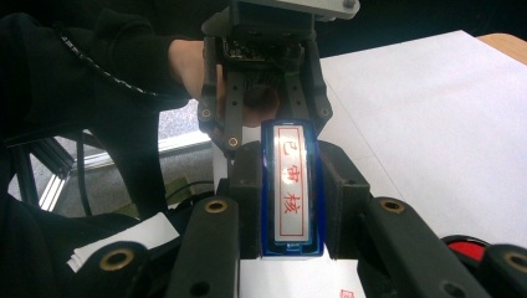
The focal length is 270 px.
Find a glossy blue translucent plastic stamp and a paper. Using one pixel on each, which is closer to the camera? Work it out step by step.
Glossy blue translucent plastic stamp: pixel (293, 183), depth ≈ 8.6 cm
Paper: pixel (154, 232), depth ≈ 31.5 cm
Depths: 8.6 < 31.5
Answer: glossy blue translucent plastic stamp
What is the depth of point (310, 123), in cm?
9.6
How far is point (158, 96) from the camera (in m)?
0.27
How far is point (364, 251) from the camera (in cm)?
7.3
